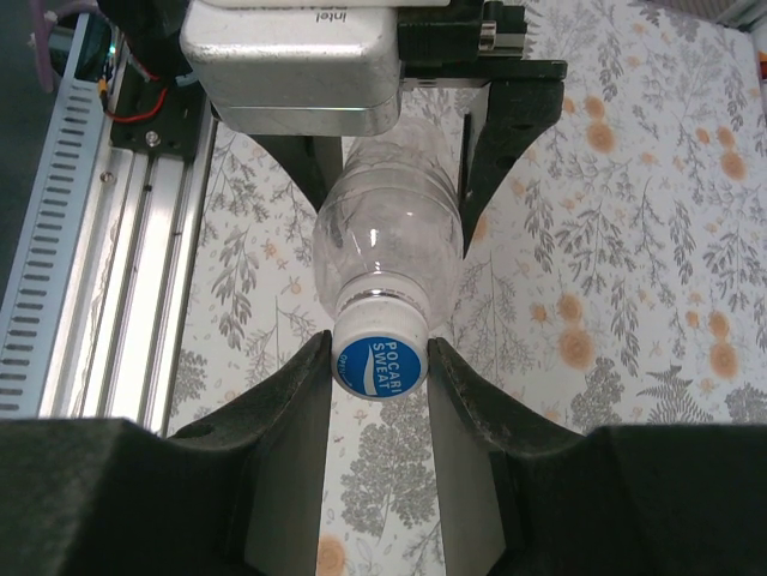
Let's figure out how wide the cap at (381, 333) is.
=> 2.7 cm
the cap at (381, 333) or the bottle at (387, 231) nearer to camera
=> the cap
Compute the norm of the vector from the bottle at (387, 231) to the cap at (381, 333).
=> 4.7 cm
